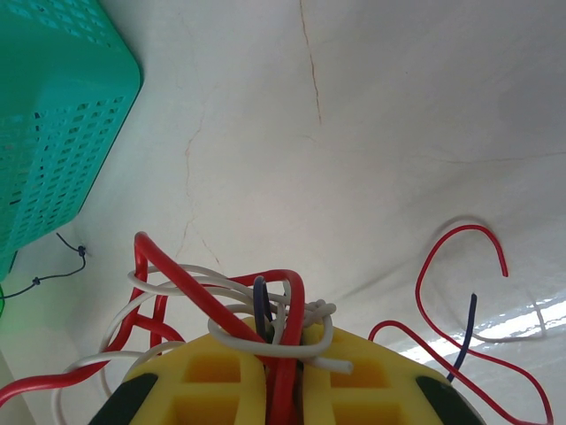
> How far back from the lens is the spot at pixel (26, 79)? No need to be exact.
approximately 162 mm
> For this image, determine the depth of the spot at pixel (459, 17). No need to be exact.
approximately 130 mm
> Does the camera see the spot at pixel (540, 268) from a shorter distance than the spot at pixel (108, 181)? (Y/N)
Y
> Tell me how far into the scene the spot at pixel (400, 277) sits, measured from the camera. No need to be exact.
approximately 167 mm
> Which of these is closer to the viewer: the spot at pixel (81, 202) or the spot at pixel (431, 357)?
the spot at pixel (431, 357)
